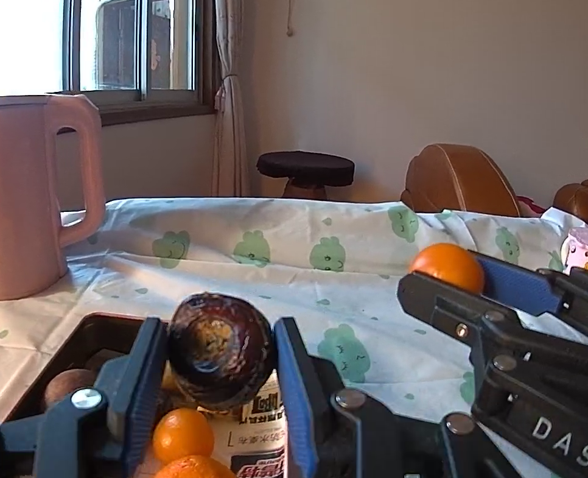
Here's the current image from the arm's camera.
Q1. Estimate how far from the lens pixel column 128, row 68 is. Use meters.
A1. Approx. 1.59 m.

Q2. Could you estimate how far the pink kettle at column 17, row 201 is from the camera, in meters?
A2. Approx. 0.29 m.

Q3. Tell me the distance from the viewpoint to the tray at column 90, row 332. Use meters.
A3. Approx. 0.24 m.

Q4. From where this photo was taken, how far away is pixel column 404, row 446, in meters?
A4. Approx. 0.07 m.

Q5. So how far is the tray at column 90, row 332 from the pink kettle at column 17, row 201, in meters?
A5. Approx. 0.17 m.

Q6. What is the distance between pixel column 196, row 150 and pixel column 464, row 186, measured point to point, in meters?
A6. Approx. 1.53 m.

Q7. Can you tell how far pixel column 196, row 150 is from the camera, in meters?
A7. Approx. 2.16 m.

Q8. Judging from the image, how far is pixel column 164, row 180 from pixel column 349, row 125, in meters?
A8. Approx. 1.34 m.

